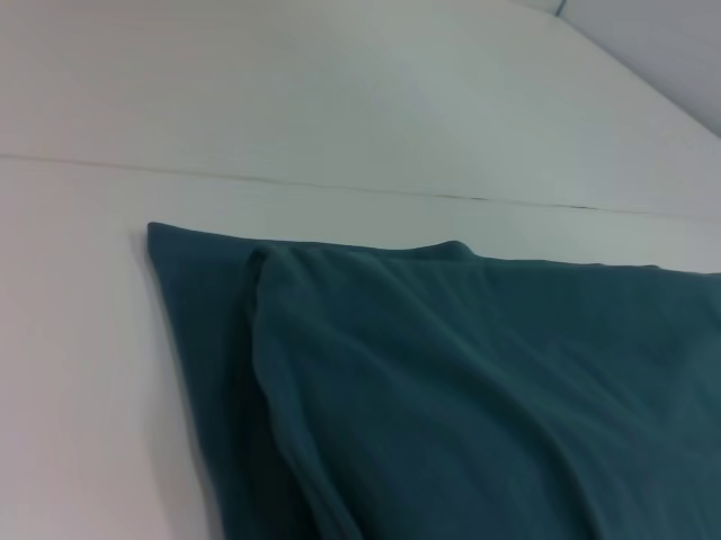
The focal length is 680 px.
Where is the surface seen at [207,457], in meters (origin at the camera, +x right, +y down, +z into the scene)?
(-0.051, 0.065, 0.244)

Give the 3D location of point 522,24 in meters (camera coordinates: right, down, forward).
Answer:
(0.252, -0.374, 1.029)

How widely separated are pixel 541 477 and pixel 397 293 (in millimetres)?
111

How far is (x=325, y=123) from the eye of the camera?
0.502 meters

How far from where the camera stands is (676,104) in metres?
1.023

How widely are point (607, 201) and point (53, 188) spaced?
449mm

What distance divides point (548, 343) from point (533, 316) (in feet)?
0.070

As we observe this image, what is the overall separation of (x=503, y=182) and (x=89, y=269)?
1.128ft

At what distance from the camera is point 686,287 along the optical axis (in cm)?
48.9

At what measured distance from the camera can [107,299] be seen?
0.285m

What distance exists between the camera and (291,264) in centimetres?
33.4

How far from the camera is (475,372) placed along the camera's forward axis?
1.043 feet

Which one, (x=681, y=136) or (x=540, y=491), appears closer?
(x=540, y=491)

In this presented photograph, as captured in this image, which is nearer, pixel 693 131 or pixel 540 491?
pixel 540 491

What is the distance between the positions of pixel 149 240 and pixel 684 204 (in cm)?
54.1

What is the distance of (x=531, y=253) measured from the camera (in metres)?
0.463

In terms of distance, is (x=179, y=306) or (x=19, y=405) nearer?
(x=19, y=405)

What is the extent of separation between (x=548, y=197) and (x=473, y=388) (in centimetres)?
28.1

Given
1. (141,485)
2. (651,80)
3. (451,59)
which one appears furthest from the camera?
(651,80)

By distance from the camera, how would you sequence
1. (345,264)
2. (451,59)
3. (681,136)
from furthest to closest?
(681,136), (451,59), (345,264)

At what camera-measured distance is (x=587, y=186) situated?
0.604 metres

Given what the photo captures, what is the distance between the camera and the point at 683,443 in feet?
1.132

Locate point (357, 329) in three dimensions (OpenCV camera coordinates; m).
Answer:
(0.002, 0.025, 0.320)
